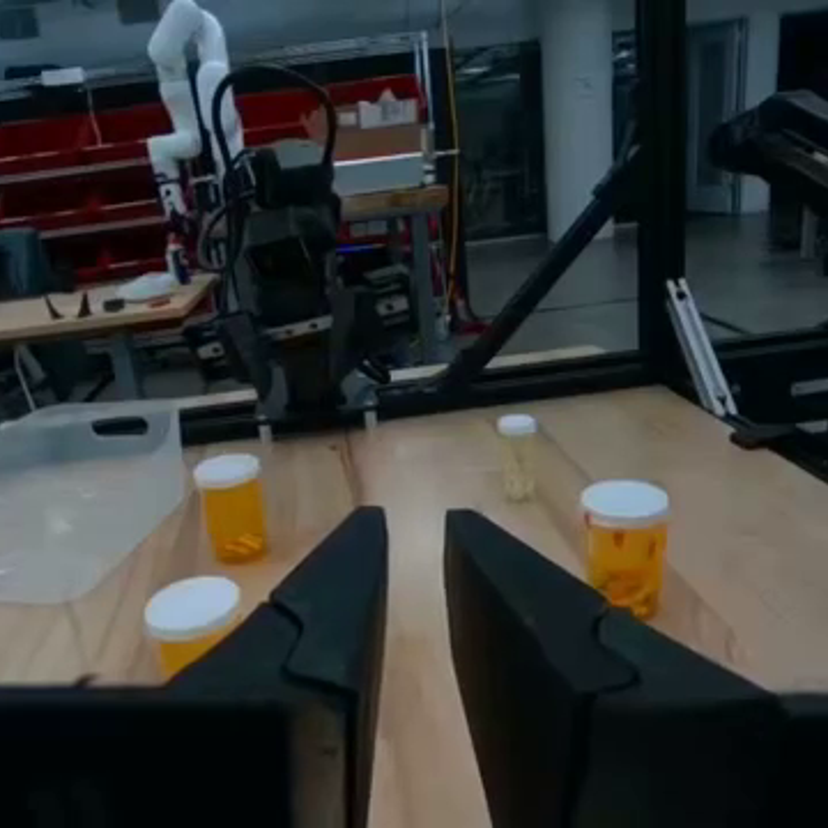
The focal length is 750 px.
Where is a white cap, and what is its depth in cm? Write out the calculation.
Pixel: (194, 608)
Edges: (146, 609), (235, 609)
Size in pixels = 235 - 146 = 89 px
Actual size ≈ 4.4 cm
Distance = focal length · actual size / size in pixels = 750 · 4.4 / 89 = 37.1 cm
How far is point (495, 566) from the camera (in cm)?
8.5
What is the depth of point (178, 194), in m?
2.42
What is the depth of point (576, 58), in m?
4.84
